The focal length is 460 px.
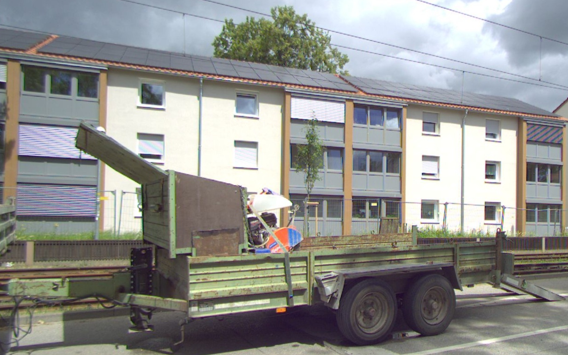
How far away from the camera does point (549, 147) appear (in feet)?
96.9

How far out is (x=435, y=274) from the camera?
18.1 feet

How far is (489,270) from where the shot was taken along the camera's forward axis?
20.6ft

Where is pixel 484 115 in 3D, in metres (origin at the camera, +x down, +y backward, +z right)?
(-3.92, -28.97, 13.12)

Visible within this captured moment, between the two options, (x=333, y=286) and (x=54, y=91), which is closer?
(x=333, y=286)

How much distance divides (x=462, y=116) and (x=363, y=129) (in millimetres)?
7284

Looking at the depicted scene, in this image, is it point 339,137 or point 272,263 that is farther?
point 339,137

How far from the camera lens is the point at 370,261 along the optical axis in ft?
17.9

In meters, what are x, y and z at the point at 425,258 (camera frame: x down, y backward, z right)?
(1.03, -5.82, 1.88)

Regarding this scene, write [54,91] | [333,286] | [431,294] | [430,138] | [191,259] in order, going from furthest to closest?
1. [430,138]
2. [54,91]
3. [431,294]
4. [333,286]
5. [191,259]

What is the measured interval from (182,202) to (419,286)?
9.65ft

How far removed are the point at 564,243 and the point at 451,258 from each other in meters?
18.3

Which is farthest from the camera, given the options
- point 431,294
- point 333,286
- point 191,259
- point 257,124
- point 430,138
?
point 430,138

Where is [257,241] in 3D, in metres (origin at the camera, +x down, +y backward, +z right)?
(0.85, -6.33, -0.35)

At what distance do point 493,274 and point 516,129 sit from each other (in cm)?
2643

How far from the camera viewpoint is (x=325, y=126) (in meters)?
25.6

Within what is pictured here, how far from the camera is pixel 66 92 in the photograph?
73.8ft

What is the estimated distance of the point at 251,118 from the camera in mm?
24917

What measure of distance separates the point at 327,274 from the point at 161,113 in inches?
797

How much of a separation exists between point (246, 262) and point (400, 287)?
211 centimetres

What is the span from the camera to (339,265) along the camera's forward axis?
5267 millimetres

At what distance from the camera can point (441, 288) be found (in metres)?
5.56

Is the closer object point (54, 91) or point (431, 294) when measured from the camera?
point (431, 294)
